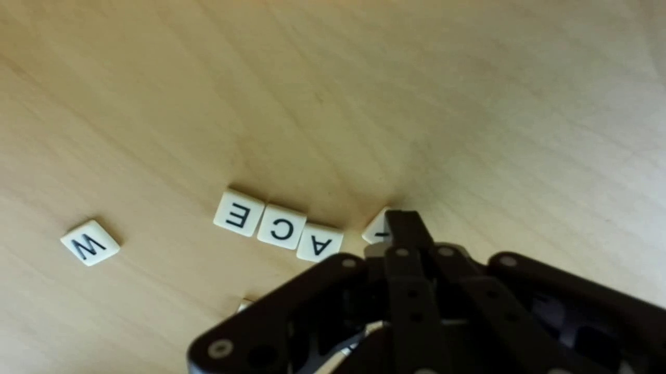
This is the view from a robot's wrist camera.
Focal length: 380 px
Compute the depth of the loner at (89, 242) in camera coordinates. Reply in plain English.

Its depth is about 174 millimetres.

Estimate depth: the point at (470, 135). Reply in plain English.

I'd say 157 millimetres.

Along the optical axis, what's the offset from the point at (351, 256) to the partly covered tile at (377, 228)? Reply in plain English.

Something like 54 millimetres.

What depth does the camera see the point at (602, 87) at? Reply in plain English.

That's 148 millimetres.

What is the distance between the camera and the point at (102, 149)? Reply in plain English.

Somewhere near 159 millimetres.

